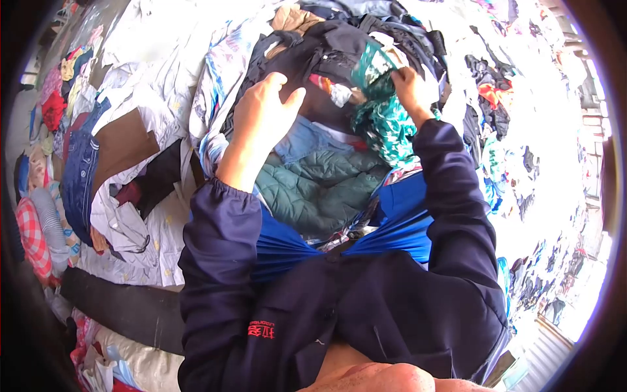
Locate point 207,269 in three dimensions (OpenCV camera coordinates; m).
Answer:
(-0.150, 0.121, 0.248)

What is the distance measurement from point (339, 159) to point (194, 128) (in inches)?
23.17

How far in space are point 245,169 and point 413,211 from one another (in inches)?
15.97

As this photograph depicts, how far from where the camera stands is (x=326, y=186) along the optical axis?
75.8cm

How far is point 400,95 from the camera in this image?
36.8cm

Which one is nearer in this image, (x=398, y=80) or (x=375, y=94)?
(x=398, y=80)

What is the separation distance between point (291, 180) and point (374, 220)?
0.336 m

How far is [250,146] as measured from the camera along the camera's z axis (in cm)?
25.8

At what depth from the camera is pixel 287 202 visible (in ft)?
1.987

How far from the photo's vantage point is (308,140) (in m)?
0.719

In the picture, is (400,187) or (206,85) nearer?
(400,187)

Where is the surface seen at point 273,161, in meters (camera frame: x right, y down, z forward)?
(-0.132, -0.090, 0.715)

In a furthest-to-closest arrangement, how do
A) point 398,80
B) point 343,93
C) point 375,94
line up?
point 343,93
point 375,94
point 398,80

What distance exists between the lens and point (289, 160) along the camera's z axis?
27.35 inches

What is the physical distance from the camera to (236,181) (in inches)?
10.19

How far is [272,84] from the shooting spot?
262mm

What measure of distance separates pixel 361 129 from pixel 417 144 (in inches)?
12.00

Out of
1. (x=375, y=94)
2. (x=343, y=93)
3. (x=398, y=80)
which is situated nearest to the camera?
(x=398, y=80)

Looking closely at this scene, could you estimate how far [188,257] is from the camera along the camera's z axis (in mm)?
259

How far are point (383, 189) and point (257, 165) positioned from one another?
0.447 meters

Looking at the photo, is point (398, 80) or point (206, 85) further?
point (206, 85)

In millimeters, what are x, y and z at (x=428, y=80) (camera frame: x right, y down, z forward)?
(465, -413, 600)

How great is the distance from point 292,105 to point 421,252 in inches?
16.82
